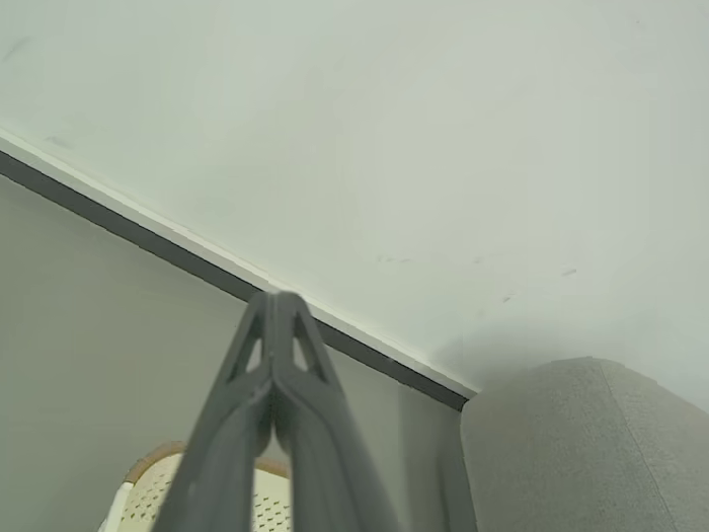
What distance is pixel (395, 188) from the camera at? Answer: Pixel (395, 188) sits about 26.4 inches away.
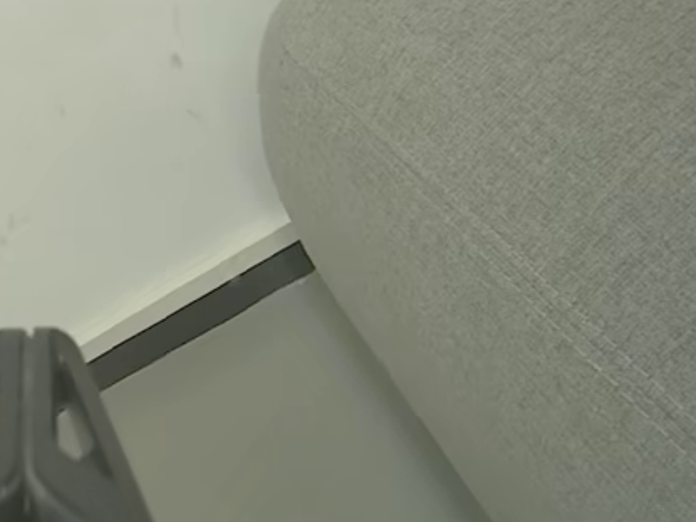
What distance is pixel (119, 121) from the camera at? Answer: Pixel (119, 121) sits about 24.8 inches away.
